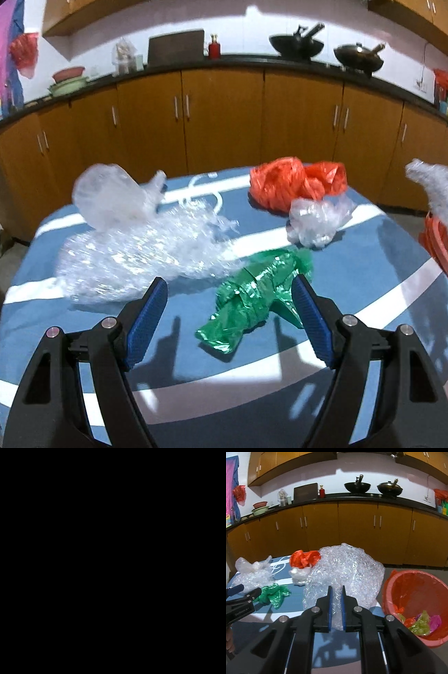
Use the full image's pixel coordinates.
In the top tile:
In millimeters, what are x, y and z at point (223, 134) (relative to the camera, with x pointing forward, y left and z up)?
(967, 6, 431)

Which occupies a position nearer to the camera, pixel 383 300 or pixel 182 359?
pixel 182 359

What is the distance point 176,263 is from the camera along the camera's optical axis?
0.165 m

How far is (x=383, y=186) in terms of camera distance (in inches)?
38.34

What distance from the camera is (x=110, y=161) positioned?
113.4cm

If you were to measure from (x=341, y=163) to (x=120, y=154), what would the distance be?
1.229m

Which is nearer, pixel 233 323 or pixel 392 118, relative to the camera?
pixel 233 323

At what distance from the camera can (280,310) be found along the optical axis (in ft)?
0.515

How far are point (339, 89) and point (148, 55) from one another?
1.278 m

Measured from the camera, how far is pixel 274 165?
250 millimetres

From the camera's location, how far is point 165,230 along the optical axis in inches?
6.94

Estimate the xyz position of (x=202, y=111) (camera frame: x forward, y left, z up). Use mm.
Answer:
(905, 104, 534)

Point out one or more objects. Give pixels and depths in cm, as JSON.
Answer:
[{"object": "orange bag", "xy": [296, 186], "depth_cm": 23.7}, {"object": "green wrapper", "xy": [258, 296], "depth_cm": 14.0}]

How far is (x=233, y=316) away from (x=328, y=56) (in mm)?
1644

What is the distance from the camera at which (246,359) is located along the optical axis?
0.133 meters

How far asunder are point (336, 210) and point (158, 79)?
3.330 ft

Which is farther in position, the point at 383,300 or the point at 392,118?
the point at 392,118

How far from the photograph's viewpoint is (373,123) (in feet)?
2.559
